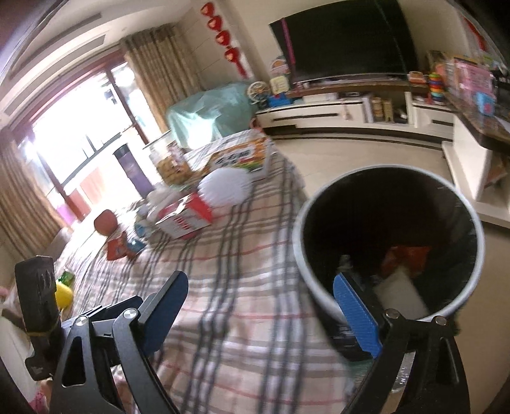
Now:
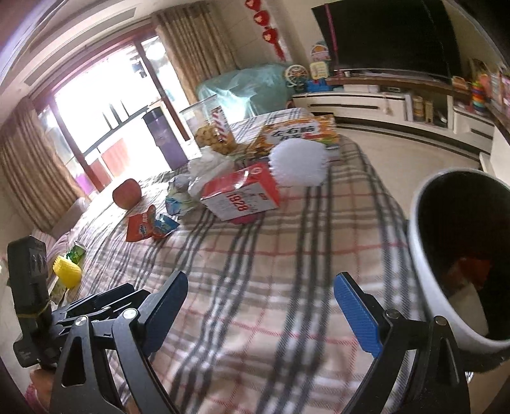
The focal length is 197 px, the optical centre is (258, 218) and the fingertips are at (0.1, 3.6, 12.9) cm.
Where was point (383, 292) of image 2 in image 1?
[270, 279]
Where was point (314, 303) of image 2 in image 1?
[228, 290]
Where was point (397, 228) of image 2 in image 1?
[289, 230]
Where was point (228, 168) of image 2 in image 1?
[175, 197]
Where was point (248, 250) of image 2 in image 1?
[189, 257]
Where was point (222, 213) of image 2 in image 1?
[174, 233]
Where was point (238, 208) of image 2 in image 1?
[183, 227]
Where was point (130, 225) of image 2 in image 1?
[109, 249]
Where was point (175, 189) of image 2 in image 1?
[140, 217]
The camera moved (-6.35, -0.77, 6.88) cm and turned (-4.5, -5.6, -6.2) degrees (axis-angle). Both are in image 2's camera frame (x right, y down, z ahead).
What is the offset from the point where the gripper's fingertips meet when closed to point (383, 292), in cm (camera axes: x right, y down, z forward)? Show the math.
Match in image 1: (270, 279)
Lens distortion: too large to triangulate
Depth: about 11.0 cm
Right of the camera: about 8.8 cm
Down from the camera: about 5.2 cm
Offset = (right, down, depth) - fingertips = (8.8, 5.2, 11.0) - (0.1, 3.6, 12.9) = (8.7, 1.6, -1.9) cm
Between the fingers? no
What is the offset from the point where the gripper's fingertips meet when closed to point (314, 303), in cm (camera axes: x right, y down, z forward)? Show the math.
Match in image 1: (228, 290)
Lens distortion: too large to triangulate
Depth: about 13.5 cm
Right of the camera: about 4.3 cm
Down from the camera: about 6.4 cm
Offset = (right, down, depth) - fingertips = (4.3, 6.4, 13.5) - (0.1, 3.6, 12.9) = (4.2, 2.8, 0.6) cm
Between the fingers? no
